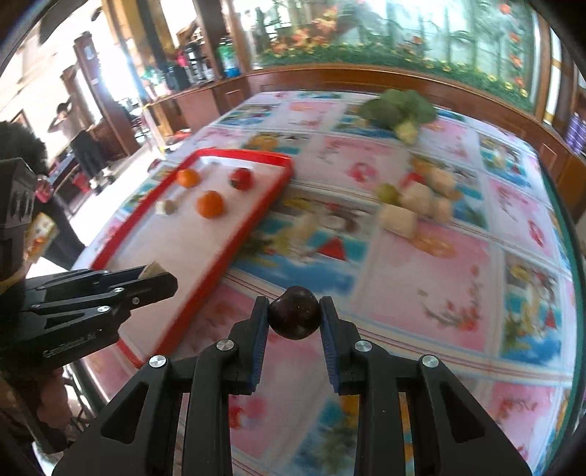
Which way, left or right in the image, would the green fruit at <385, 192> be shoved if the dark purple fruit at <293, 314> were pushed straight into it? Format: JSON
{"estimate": "right"}
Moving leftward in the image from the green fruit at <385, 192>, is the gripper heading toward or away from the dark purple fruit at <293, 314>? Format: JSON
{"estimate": "toward"}
